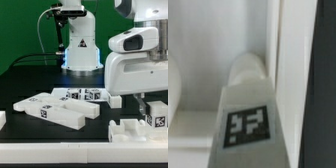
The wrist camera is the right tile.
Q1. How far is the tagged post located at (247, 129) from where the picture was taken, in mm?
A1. Around 87 mm.

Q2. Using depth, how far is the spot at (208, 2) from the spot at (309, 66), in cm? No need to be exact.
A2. It's about 8 cm.

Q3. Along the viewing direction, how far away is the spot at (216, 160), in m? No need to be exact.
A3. Roughly 0.08 m from the viewpoint.

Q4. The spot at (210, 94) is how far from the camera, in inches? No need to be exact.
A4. Depth: 6 in.

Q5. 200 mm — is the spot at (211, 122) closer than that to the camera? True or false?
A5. True

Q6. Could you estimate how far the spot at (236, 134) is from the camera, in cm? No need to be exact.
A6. Maybe 9 cm.

